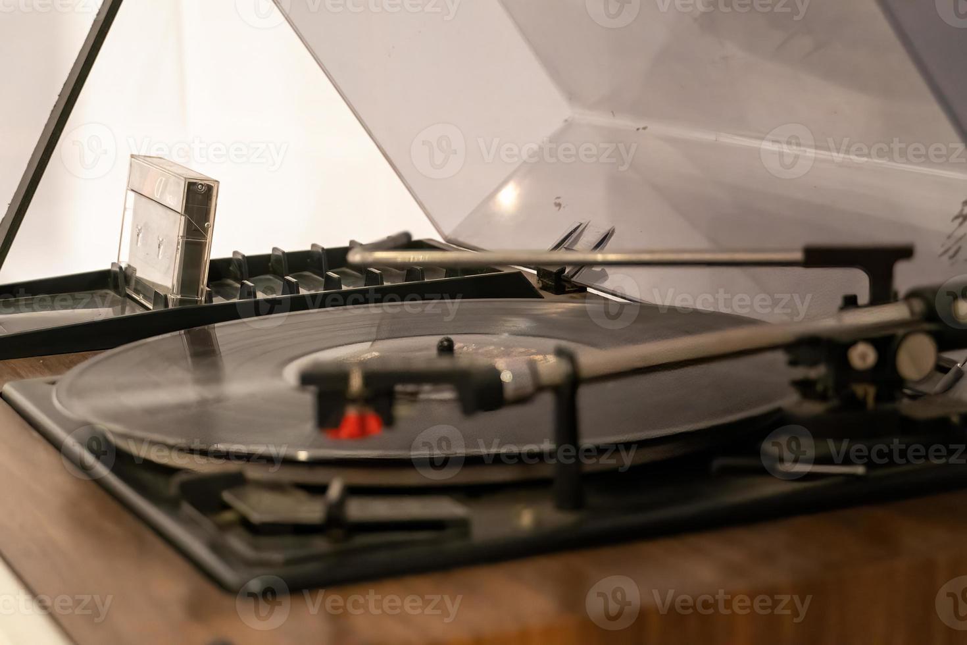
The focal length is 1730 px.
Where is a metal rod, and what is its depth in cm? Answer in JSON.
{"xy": [571, 259], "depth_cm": 69.8}
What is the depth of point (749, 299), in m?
0.896
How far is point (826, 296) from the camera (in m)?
0.834
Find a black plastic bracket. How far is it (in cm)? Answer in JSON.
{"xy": [402, 372], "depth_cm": 57.8}
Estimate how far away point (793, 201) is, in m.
0.857
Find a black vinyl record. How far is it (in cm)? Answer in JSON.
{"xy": [281, 416], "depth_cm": 66.9}
